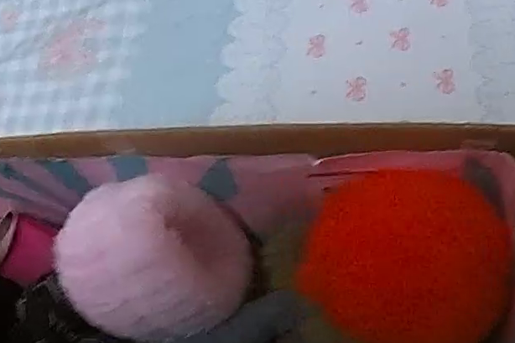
Query: Which would survive longer if the image were gradually cropped from the left: the pale pink roll at x=149, y=257 or the orange pompom at x=406, y=260?
Result: The orange pompom
Query: A horizontal scan of the image sees the pale pink roll at x=149, y=257 before the orange pompom at x=406, y=260. At which edge, right or left, does the scan finish?
Result: Right
